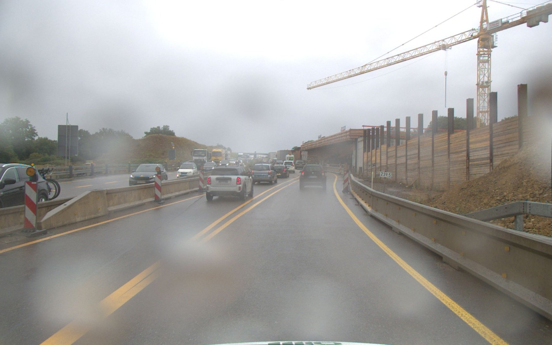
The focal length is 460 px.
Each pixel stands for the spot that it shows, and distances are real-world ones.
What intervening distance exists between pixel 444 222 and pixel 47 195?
869 centimetres

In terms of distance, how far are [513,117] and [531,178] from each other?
45.3 ft

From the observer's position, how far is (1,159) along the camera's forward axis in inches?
407

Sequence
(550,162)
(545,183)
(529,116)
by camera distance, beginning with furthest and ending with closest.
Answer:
(529,116) > (550,162) > (545,183)

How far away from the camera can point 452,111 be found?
3542 centimetres

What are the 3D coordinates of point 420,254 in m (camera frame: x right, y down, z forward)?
(2.64, 1.53, 8.77)

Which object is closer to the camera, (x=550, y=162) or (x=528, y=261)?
(x=528, y=261)

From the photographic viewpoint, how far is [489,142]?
1160 inches

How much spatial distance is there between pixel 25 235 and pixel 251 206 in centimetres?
922

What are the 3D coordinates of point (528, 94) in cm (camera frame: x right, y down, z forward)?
(1385, -400, 2592)

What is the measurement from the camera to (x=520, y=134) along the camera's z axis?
26.2 m

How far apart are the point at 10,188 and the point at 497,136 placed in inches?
1051

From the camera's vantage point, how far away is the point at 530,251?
5.69 m

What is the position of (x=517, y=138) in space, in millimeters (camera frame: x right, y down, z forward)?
(13508, -1719, 26500)

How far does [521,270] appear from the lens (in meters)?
5.73

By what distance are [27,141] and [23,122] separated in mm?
425

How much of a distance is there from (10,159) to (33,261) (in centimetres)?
224

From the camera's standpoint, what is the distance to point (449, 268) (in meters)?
7.49

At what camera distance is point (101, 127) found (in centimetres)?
1125

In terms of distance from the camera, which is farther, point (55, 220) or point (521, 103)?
point (521, 103)

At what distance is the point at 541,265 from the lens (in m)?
5.28

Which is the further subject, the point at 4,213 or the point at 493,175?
the point at 493,175

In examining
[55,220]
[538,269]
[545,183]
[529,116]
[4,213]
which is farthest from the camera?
[529,116]
